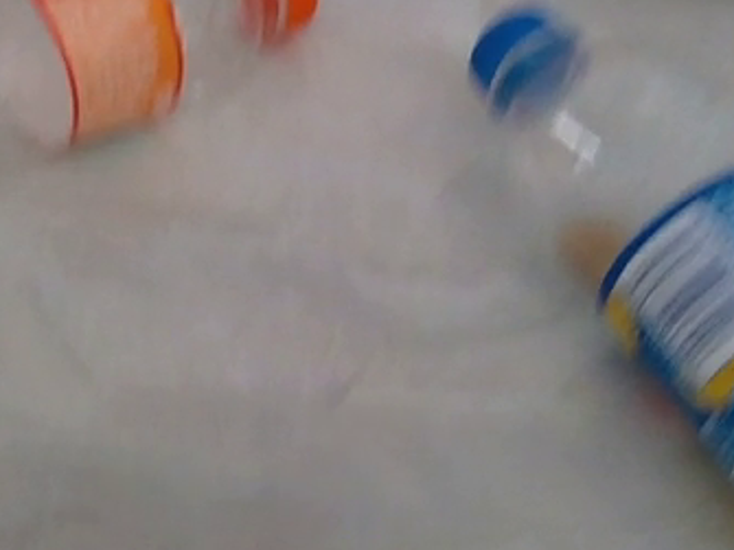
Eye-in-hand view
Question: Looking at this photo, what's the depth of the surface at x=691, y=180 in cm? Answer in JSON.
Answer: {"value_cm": 30.3}

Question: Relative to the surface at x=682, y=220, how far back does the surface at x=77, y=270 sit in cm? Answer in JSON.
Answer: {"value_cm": 3.5}

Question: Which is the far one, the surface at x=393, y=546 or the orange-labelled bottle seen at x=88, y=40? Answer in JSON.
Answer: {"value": "orange-labelled bottle seen at x=88, y=40"}

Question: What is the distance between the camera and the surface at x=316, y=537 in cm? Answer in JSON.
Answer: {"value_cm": 20.1}

